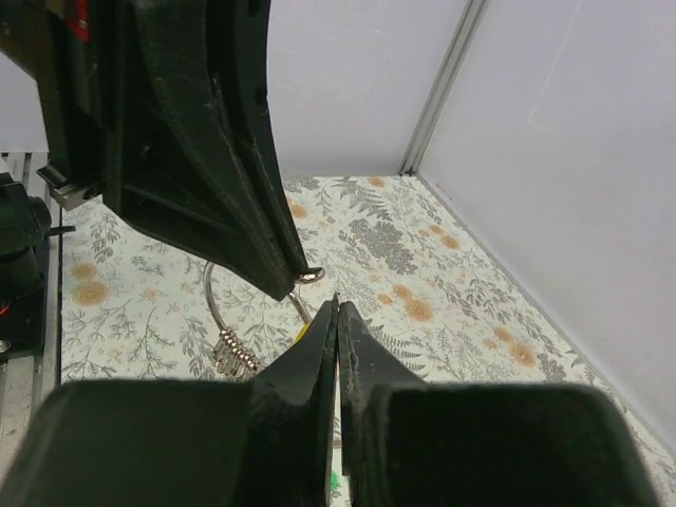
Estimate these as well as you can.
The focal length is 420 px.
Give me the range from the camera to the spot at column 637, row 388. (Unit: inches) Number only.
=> 24.4
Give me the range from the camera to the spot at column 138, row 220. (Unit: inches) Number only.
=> 6.9
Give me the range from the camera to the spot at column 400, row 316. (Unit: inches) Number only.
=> 24.3
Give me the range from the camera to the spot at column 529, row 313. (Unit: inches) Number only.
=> 27.9
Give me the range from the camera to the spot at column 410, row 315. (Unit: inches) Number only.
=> 24.6
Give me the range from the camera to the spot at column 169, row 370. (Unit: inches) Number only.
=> 18.0
